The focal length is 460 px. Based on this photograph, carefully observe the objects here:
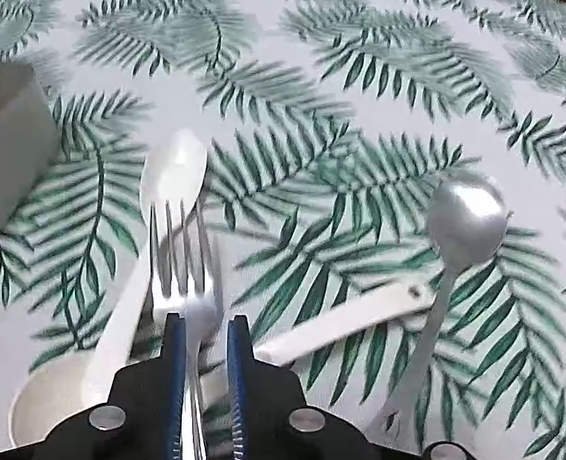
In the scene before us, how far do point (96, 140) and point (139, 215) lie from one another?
7.4cm

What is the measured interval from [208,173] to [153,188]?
0.103ft

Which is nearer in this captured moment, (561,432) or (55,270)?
(561,432)

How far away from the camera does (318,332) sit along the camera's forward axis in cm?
17.3

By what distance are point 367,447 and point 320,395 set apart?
0.09 m

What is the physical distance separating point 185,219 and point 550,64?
0.37 meters

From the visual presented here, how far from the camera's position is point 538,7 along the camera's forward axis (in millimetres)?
468

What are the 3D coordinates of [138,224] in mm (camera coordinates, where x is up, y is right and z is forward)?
(3, -71, 218)

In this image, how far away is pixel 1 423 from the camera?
0.15 m

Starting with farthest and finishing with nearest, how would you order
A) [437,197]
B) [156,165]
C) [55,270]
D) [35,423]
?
1. [156,165]
2. [437,197]
3. [55,270]
4. [35,423]

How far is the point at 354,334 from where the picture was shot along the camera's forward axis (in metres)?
0.18

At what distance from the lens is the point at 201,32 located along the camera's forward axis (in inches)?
14.11

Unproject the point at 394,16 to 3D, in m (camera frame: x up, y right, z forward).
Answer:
(0.199, 0.112, 0.393)

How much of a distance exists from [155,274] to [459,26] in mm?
375

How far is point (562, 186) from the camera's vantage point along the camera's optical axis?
0.25m

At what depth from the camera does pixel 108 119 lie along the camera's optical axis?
0.28 m

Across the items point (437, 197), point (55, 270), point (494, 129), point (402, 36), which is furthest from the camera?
point (402, 36)

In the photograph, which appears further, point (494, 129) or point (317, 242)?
point (494, 129)

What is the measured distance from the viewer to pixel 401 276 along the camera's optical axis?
204 millimetres

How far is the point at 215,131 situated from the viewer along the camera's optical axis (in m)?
0.27

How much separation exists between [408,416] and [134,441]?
0.12m

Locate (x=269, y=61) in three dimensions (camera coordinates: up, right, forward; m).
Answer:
(0.125, -0.007, 0.325)

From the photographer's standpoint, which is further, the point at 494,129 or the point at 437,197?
the point at 494,129
